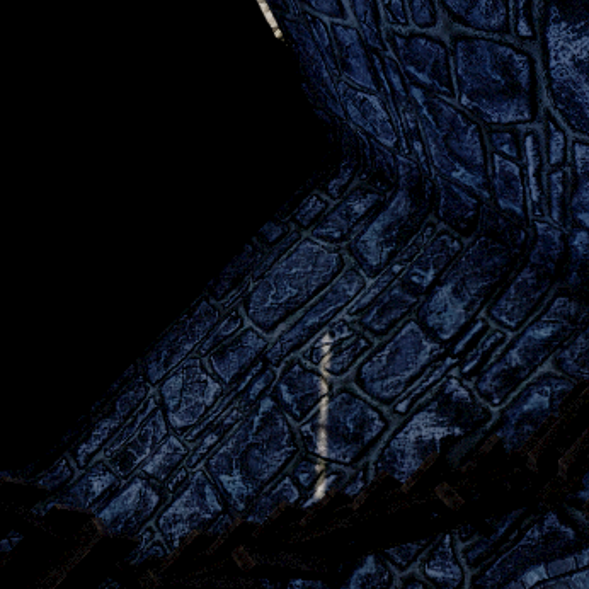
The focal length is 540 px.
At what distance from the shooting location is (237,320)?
22.7 ft

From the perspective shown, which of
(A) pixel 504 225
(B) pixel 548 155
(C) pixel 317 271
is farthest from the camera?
(C) pixel 317 271

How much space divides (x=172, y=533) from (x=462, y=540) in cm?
315

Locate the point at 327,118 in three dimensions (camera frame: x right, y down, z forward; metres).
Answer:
(0.45, -2.16, 7.20)

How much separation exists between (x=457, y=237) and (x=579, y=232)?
160 centimetres

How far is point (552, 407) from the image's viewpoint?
4.77 metres

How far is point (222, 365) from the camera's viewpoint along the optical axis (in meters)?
6.68

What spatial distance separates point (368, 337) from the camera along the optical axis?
5.99 meters

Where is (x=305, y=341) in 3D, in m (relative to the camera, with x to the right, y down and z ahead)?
(0.14, 0.58, 6.33)

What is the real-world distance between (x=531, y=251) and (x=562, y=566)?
2.98 m

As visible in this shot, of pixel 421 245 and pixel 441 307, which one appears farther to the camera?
pixel 421 245

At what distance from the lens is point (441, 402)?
5.26m

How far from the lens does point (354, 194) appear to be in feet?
23.3

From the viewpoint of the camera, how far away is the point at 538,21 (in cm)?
336

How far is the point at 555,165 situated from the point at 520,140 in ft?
1.15

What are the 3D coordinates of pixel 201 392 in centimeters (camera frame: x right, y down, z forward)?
(-110, 122, 661)

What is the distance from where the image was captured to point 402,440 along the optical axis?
524 centimetres

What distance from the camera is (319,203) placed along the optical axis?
7293mm

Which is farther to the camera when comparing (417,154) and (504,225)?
(417,154)

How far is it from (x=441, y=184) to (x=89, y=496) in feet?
18.0

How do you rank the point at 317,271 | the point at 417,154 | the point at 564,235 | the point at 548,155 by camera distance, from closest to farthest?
the point at 548,155, the point at 564,235, the point at 417,154, the point at 317,271

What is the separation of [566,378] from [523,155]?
6.78 ft

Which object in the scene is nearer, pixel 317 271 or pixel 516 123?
pixel 516 123
